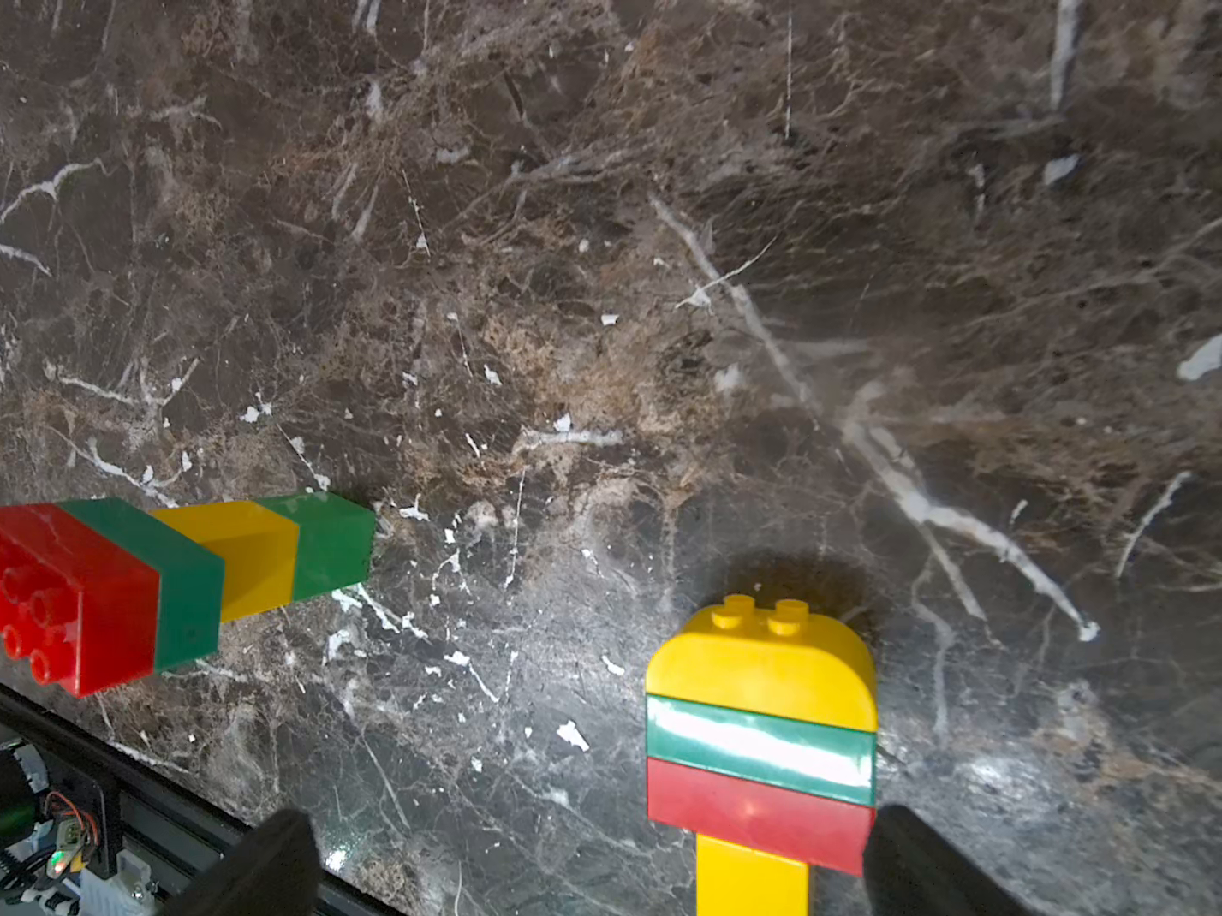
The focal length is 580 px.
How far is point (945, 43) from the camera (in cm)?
15.2
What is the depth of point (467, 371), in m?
0.230
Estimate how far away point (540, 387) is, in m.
0.216
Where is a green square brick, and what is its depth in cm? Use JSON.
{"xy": [185, 565], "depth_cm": 17.8}
